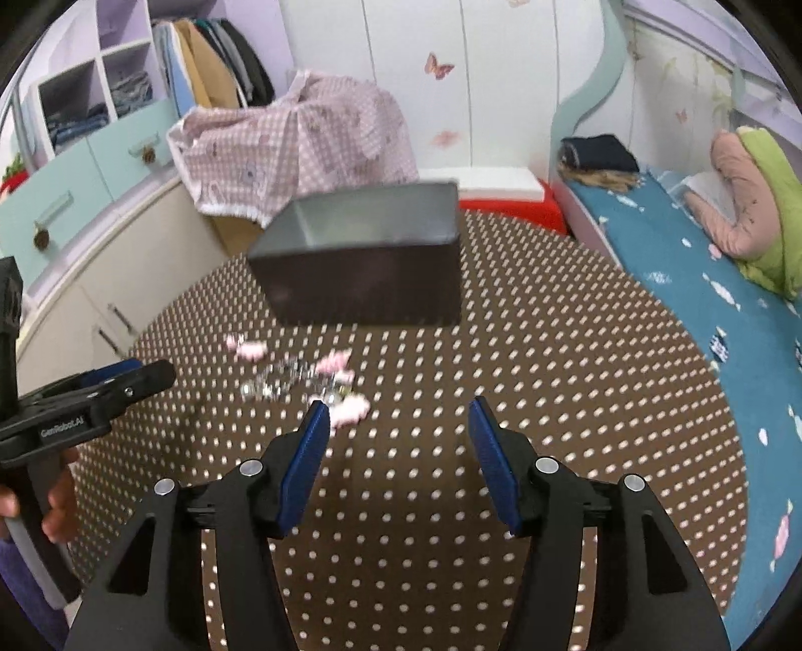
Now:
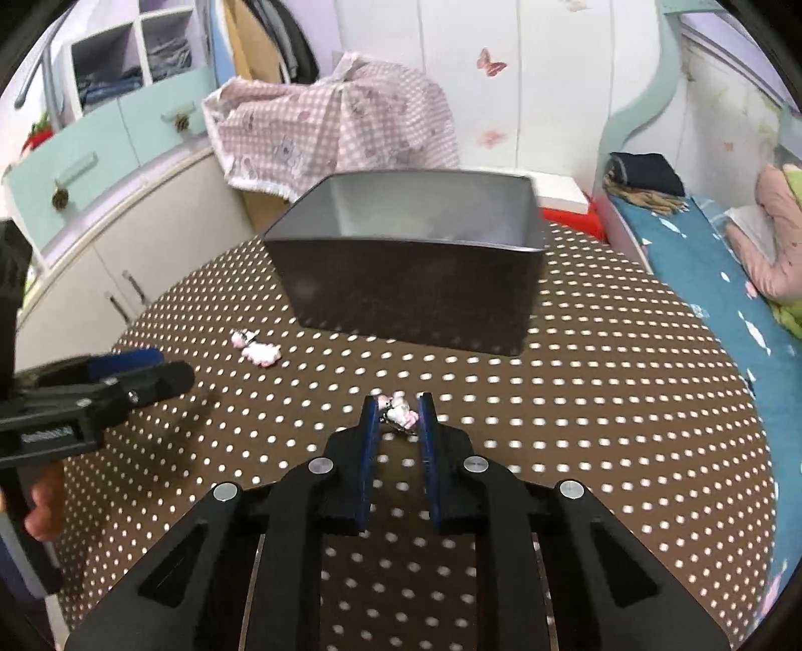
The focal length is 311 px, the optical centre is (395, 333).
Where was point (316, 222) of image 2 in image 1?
[285, 239]
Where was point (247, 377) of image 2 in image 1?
[243, 372]
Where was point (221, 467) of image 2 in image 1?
[228, 444]
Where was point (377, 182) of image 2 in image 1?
[332, 201]
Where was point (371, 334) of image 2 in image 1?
[338, 323]
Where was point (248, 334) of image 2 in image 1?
[240, 337]
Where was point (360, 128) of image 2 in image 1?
[317, 145]
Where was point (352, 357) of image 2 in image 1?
[325, 344]
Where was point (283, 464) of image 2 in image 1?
[279, 432]
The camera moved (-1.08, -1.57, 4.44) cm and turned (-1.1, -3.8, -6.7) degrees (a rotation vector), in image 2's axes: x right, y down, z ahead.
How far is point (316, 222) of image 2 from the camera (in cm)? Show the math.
Match in image 1: (285, 239)
Lens distortion: too large to triangulate
Depth: about 19.6 cm
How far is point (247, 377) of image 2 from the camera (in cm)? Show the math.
Match in image 1: (243, 372)
Lens distortion: too large to triangulate
Depth: about 17.5 cm
